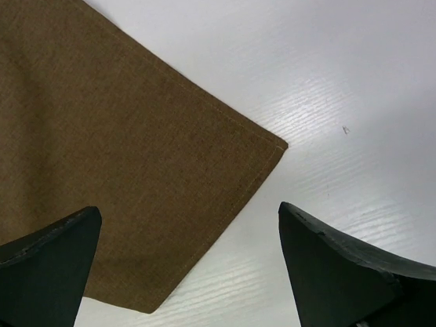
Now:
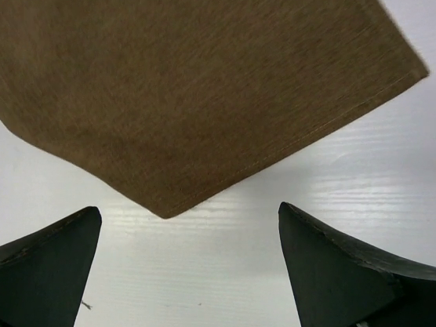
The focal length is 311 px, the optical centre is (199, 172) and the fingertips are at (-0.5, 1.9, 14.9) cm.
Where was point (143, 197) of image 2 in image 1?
[128, 301]
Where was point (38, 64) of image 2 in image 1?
[23, 227]
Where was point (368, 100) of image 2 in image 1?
[259, 175]
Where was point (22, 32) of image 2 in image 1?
[7, 209]
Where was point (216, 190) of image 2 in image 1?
[181, 277]
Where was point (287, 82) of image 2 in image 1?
[201, 181]
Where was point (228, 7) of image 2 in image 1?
[144, 146]
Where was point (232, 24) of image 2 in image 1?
[151, 155]
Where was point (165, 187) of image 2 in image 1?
[142, 287]
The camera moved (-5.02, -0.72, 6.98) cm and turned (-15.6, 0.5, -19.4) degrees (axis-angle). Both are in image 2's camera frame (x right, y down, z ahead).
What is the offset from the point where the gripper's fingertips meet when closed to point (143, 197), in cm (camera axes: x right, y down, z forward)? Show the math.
Same point in image 1: (128, 301)
Lens distortion: small
Corrected for the turn = (128, 301) rotated by (15.6, -0.5, 19.4) degrees = (107, 183)
Parallax in x = 107 - 143 = -36 px
Pixels from centre = 107 - 199 = -92 px
Depth = (focal length * move right - pixels from centre * move ahead) / parallax = (311 * (-5.02) - (-92) * 6.98) / (-36) = (-1561.22 - (-642.16)) / (-36) = -919.06 / (-36) = 25.5 cm
Right of the camera = (x - centre x) * depth / focal length = (143 - 199) * 25.5 / 311 = -4.6 cm
Down from the camera = (y - centre y) * depth / focal length = (197 - 172) * 25.5 / 311 = 2.0 cm
From the fingertips = (right, down, depth) - fingertips = (-4.6, 2.0, 25.5) - (-0.5, 1.9, 14.9) = (-4.1, 0.1, 10.6) cm
Is that point where the fingertips would close? no
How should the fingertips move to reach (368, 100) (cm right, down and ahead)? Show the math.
Same point in image 1: (259, 175)
Lens distortion: small
Corrected for the turn = (259, 175) rotated by (15.6, -0.5, 19.4) degrees = (268, 110)
Parallax in x = 268 - 368 = -100 px
Pixels from centre = 268 - 199 = 69 px
Depth = (focal length * move right - pixels from centre * move ahead) / parallax = (311 * (-5.02) - 69 * 6.98) / (-100) = (-1561.22 - 481.62) / (-100) = -2042.84 / (-100) = 20.4 cm
Right of the camera = (x - centre x) * depth / focal length = (368 - 199) * 20.4 / 311 = 11.1 cm
Down from the camera = (y - centre y) * depth / focal length = (100 - 172) * 20.4 / 311 = -4.7 cm
From the fingertips = (right, down, depth) - fingertips = (11.1, -4.7, 20.4) - (-0.5, 1.9, 14.9) = (11.6, -6.6, 5.5) cm
Is that point where the fingertips would close? no
